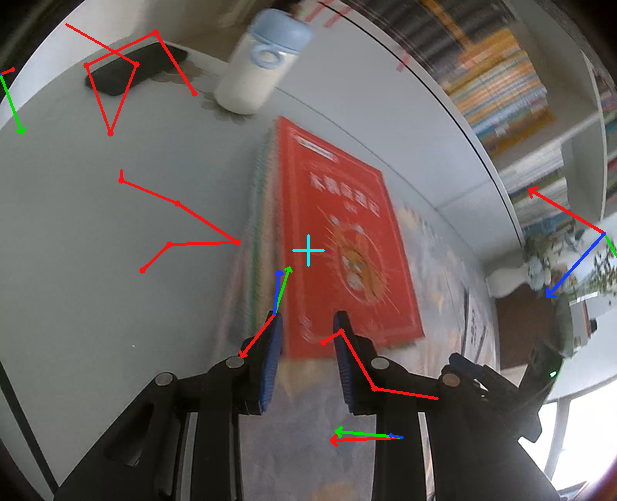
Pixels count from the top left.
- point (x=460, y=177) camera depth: 403 millimetres
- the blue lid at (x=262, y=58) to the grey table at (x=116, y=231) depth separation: 30 millimetres
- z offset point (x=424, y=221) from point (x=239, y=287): 255 millimetres
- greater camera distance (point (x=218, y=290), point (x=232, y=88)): point (x=232, y=88)
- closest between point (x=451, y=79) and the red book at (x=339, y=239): the red book at (x=339, y=239)
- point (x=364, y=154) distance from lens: 374 millimetres
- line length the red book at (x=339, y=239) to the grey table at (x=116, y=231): 174 millimetres
